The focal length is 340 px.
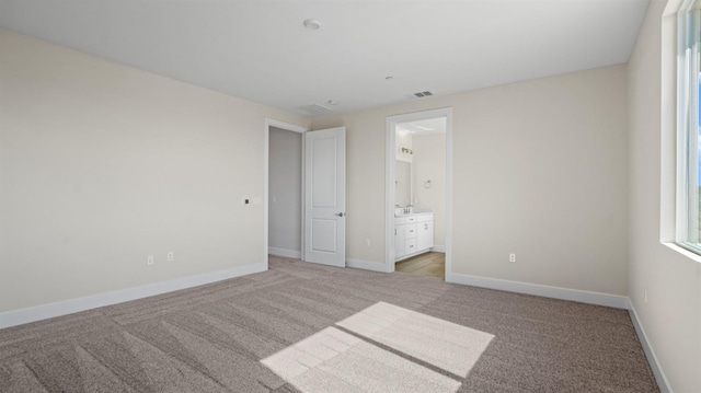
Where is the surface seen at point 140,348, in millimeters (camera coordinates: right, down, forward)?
(-1628, 1182, 2609)

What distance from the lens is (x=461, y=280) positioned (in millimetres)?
4691

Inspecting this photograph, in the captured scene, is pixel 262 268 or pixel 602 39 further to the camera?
pixel 262 268

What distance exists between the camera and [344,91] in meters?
4.73

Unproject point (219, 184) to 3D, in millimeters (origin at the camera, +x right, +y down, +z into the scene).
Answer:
(-1896, -175, 4871)

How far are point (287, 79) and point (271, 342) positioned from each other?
121 inches

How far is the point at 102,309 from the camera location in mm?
3531

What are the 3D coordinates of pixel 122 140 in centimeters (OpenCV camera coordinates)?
(-260, -64, 383)

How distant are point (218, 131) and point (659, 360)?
5.14m

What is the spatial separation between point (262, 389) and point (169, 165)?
324cm

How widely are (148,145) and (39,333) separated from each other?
7.09 ft

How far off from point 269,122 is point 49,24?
3.01 m

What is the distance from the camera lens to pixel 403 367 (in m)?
2.35

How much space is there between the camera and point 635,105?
10.4 feet

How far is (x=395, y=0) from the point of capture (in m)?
2.54

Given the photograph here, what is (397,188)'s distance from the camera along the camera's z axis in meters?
7.55

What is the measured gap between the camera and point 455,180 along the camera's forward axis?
4789 millimetres

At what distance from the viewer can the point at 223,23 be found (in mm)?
2877

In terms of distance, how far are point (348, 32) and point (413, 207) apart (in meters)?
5.52

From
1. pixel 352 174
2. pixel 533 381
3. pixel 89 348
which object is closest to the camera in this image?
pixel 533 381

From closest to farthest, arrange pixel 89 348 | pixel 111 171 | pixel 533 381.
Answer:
pixel 533 381 → pixel 89 348 → pixel 111 171

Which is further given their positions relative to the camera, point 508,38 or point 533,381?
point 508,38

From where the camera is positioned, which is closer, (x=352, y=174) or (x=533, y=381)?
(x=533, y=381)
